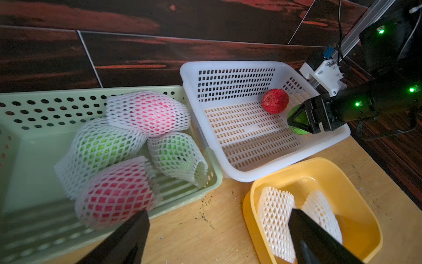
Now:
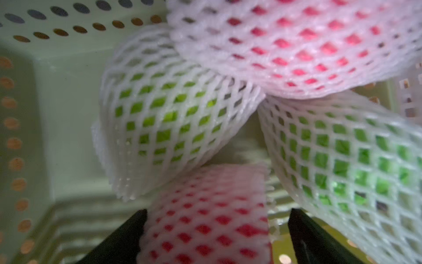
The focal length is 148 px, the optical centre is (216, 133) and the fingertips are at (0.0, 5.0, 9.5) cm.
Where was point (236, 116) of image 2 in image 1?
[134, 143]
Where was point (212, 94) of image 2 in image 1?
[124, 136]
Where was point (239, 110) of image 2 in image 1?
[134, 141]
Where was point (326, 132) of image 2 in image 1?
[165, 143]
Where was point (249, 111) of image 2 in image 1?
[141, 142]
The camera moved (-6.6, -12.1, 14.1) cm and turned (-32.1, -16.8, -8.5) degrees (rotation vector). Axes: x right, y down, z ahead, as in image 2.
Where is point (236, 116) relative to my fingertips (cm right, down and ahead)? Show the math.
In image 1: (134, 143)
Lens distortion: small
Corrected for the turn = (134, 143) rotated by (32.1, 16.8, 8.5) degrees = (183, 47)
Parallax in y = 47 - 116 = -69 px
Pixels from centre = 47 - 133 = -86 px
Depth = (focal length * move down - pixels from centre * move ahead) / parallax = (148 * (-12.1) - (-86) * 14.1) / (-69) = (-1790.8 - (-1212.6)) / (-69) = -578.2 / (-69) = 8.4 cm
Right of the camera = (x - centre x) * depth / focal length = (236 - 216) * 8.4 / 148 = 1.1 cm
Down from the camera = (y - centre y) * depth / focal length = (116 - 133) * 8.4 / 148 = -1.0 cm
From the fingertips = (right, down, depth) - fingertips = (1.1, -1.0, 8.4) - (0.0, 5.0, 9.5) = (1.1, -6.0, -1.1) cm
If I closed now, would that point be between the fingertips? no
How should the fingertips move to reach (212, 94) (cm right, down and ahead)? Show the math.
In image 1: (124, 136)
Lens distortion: small
Corrected for the turn = (124, 136) rotated by (32.1, 16.8, 8.5) degrees = (173, 38)
Parallax in y = 38 - 94 = -56 px
Pixels from centre = 38 - 133 = -95 px
Depth = (focal length * move down - pixels from centre * move ahead) / parallax = (148 * (-12.1) - (-95) * 14.1) / (-56) = (-1790.8 - (-1339.5)) / (-56) = -451.3 / (-56) = 8.1 cm
Right of the camera = (x - centre x) * depth / focal length = (212 - 216) * 8.1 / 148 = -0.2 cm
Down from the camera = (y - centre y) * depth / focal length = (94 - 133) * 8.1 / 148 = -2.1 cm
From the fingertips = (right, down, depth) - fingertips = (-0.2, -2.1, 8.1) - (0.0, 5.0, 9.5) = (-0.2, -7.1, -1.4) cm
If I closed now, would that point be between the fingertips? no
